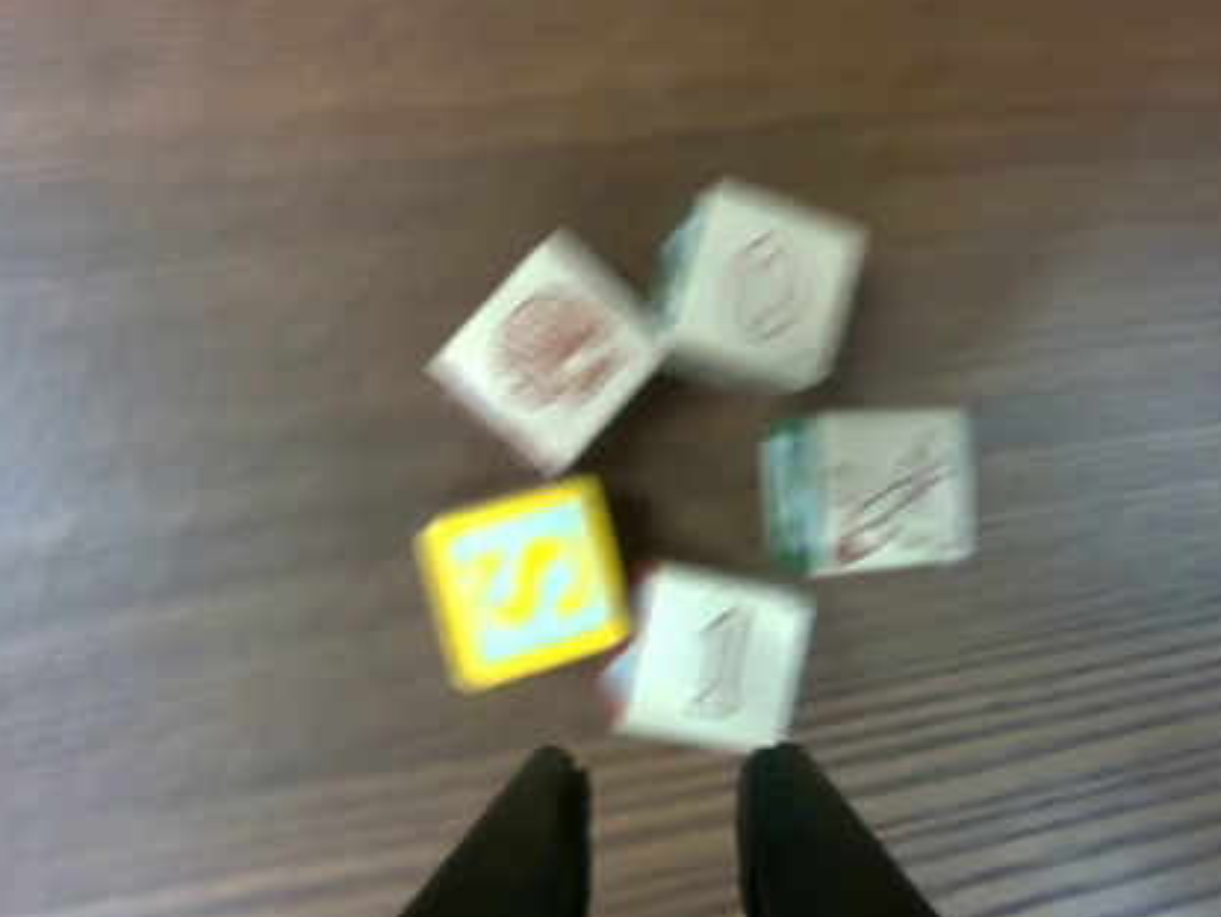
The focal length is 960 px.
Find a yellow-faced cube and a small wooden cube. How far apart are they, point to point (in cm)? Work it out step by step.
Yellow-faced cube: at (520, 570), depth ≈ 16.3 cm
Small wooden cube: at (868, 482), depth ≈ 17.6 cm
Offset across the image ≈ 6.3 cm
Depth offset = 17.6 - 16.3 = 1.3 cm
Total distance = √(offset across the image² + depth offset²) = √(6.3² + 1.3²) = 6.4 cm
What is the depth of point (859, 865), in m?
0.068
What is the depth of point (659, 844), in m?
0.199
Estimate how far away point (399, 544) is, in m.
0.188
